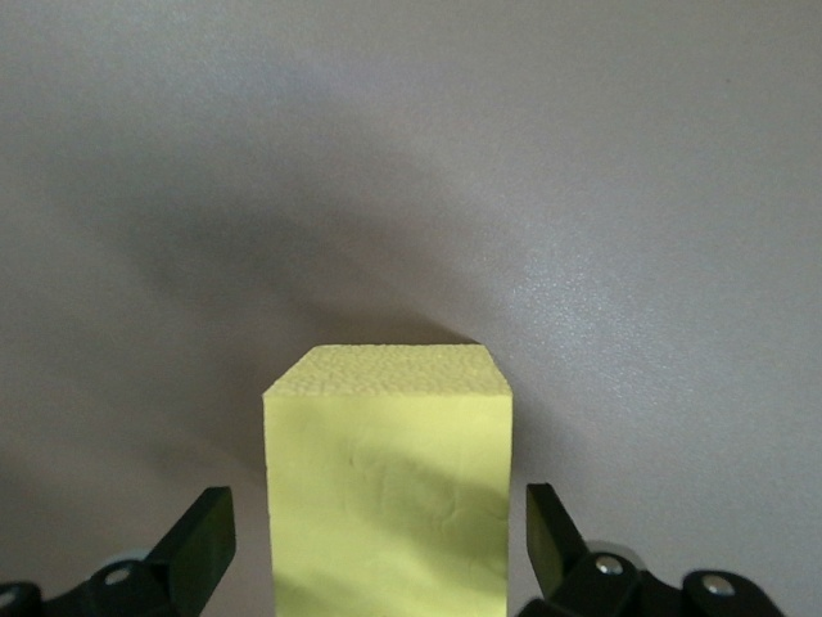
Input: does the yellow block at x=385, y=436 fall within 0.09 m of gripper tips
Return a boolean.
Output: True
